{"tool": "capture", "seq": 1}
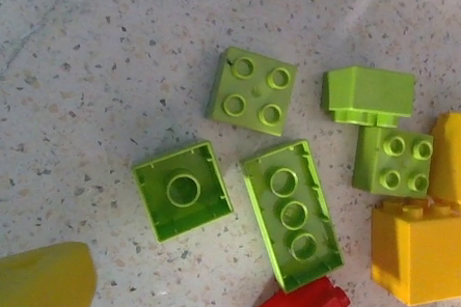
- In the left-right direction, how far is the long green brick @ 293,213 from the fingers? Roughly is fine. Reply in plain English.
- 4 mm right, roughly.
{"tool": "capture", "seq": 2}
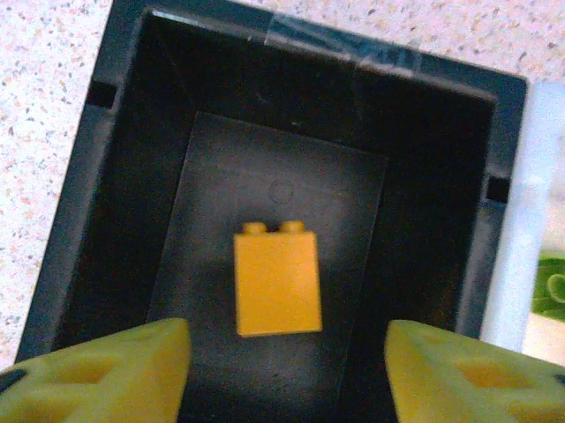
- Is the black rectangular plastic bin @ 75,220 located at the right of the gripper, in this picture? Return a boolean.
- False
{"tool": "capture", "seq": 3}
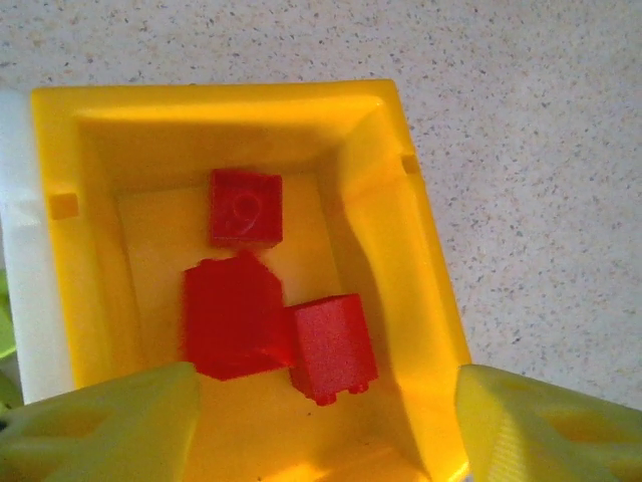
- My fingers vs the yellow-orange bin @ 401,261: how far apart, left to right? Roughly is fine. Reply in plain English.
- 30 mm right to line up with the yellow-orange bin @ 401,261.
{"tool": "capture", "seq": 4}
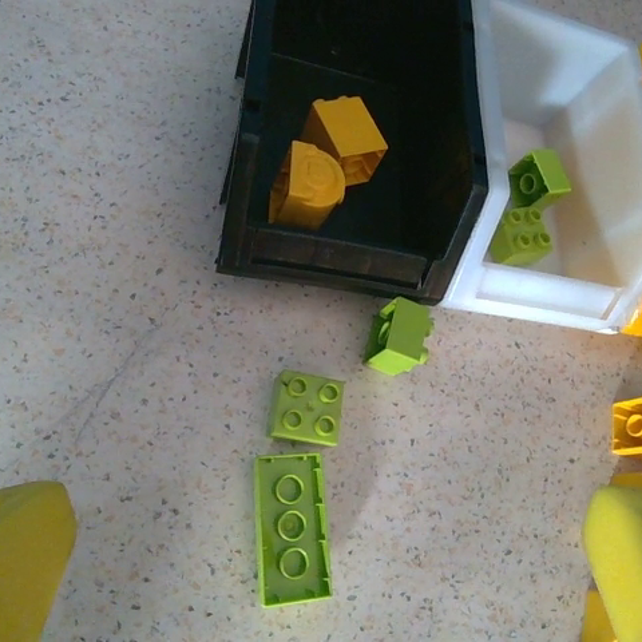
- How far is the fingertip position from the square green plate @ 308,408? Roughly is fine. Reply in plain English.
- My estimate: 156 mm.
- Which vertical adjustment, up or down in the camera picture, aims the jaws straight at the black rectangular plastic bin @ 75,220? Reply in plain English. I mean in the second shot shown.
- Move the hand up.
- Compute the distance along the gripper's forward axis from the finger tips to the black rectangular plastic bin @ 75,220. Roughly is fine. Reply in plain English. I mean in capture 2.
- Looks like 8 mm.
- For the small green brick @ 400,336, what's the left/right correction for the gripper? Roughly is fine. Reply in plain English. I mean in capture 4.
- 36 mm right, roughly.
